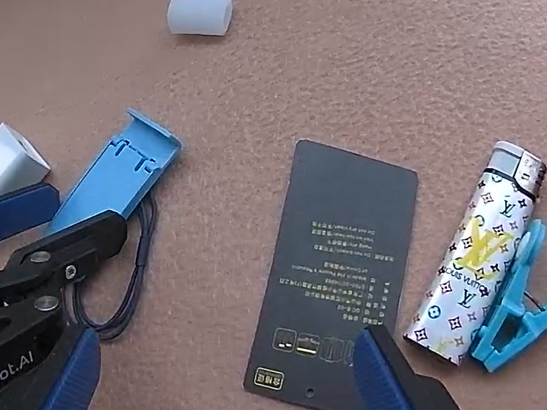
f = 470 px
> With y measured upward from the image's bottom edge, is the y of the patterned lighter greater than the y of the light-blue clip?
Yes.
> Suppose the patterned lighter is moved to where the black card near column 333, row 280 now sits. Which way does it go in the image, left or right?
Left.
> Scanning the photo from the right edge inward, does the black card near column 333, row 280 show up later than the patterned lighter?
Yes.
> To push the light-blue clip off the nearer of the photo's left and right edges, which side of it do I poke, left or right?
Left.
